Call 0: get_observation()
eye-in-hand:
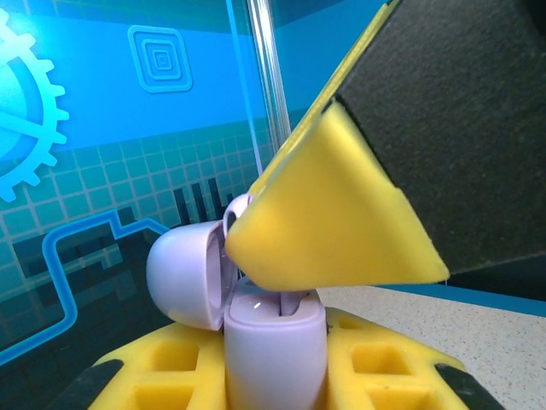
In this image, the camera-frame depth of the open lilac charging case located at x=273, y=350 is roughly 0.055 meters.
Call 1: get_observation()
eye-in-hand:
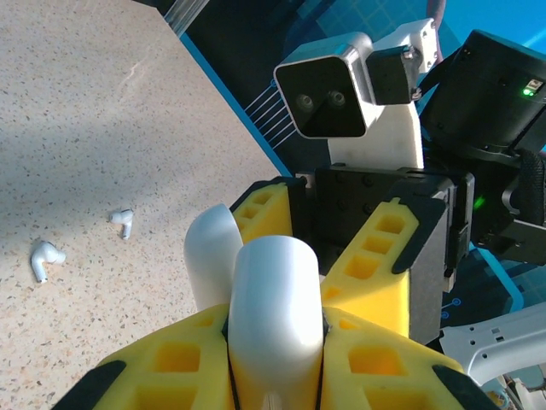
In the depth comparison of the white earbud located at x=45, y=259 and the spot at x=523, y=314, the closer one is the white earbud located at x=45, y=259.
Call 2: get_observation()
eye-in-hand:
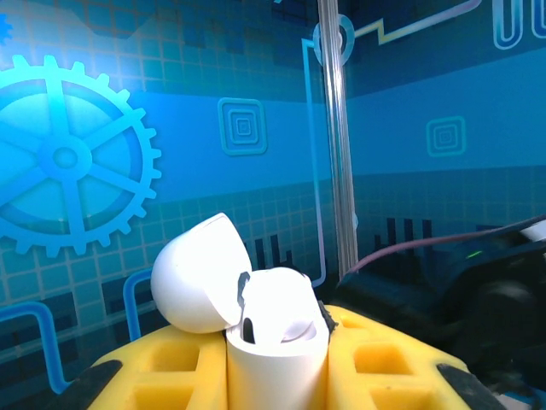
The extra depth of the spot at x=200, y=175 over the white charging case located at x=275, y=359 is 0.571 meters.
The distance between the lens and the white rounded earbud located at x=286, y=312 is 0.075 meters.
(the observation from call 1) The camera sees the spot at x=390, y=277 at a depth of 0.107 meters.
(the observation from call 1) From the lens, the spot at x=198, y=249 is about 0.096 meters away.
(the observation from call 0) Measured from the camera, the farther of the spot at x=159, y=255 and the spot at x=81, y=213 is the spot at x=81, y=213.
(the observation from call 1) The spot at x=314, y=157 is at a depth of 0.746 meters.
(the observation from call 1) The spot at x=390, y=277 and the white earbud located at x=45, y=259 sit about 0.273 meters from each other.
